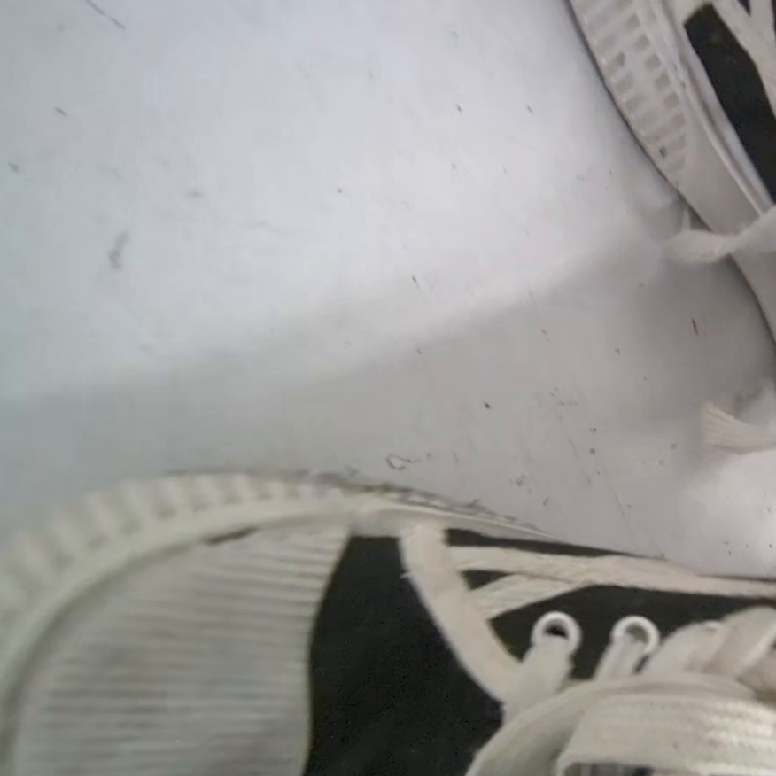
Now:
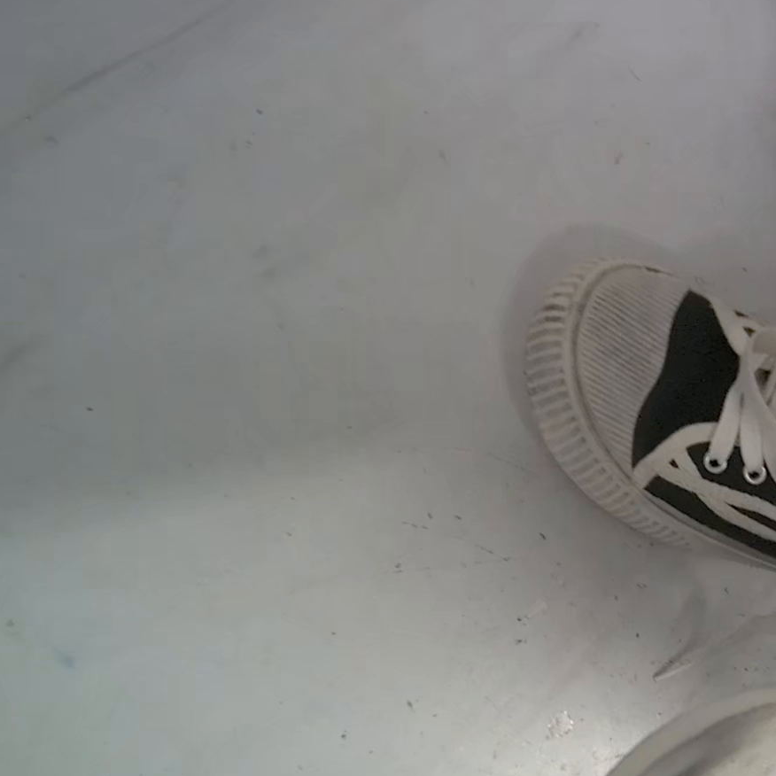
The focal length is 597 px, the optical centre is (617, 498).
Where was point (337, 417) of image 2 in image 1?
out of view
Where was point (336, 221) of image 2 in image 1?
out of view
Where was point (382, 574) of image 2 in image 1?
out of view
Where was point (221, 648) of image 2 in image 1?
out of view
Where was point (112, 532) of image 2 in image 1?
out of view
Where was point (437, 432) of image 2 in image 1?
out of view
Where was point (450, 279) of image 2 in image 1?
out of view
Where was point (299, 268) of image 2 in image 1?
out of view
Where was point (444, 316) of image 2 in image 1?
out of view
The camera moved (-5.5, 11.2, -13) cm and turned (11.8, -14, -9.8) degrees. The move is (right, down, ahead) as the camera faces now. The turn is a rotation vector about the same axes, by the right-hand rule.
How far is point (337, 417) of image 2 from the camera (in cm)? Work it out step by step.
Same point in image 1: out of view, so can't triangulate
Depth ~ 21.9 cm
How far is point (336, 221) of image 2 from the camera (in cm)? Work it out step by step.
Same point in image 1: out of view, so can't triangulate
Depth ~ 21.9 cm
